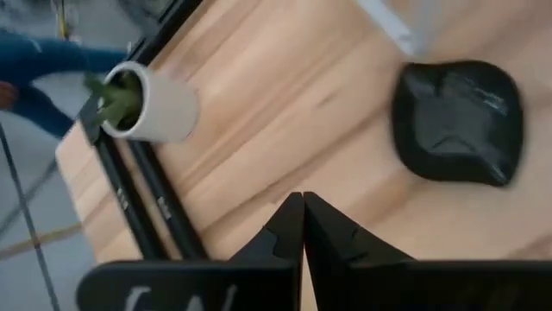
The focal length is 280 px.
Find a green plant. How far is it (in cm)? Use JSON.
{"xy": [118, 101], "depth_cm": 26.8}
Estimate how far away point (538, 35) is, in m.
0.201
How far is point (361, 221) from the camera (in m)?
0.251
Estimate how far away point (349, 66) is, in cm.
25.9
